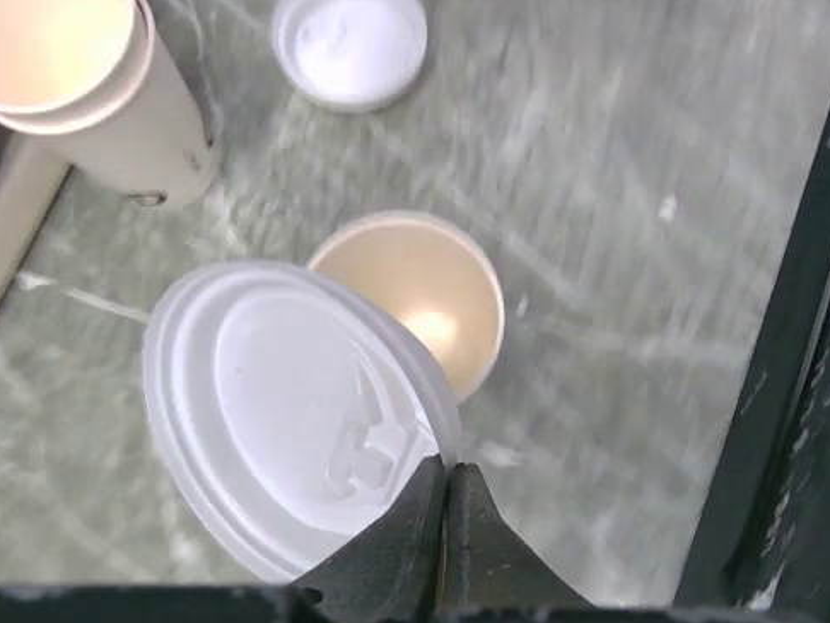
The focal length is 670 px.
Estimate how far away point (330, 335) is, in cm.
14.6
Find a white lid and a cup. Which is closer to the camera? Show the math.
White lid: at (349, 40), depth: about 40.9 cm
Cup: at (412, 265), depth: about 29.8 cm
Compare the depths: 29.8 < 40.9
Answer: cup
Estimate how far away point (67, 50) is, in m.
0.28
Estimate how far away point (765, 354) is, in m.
0.39
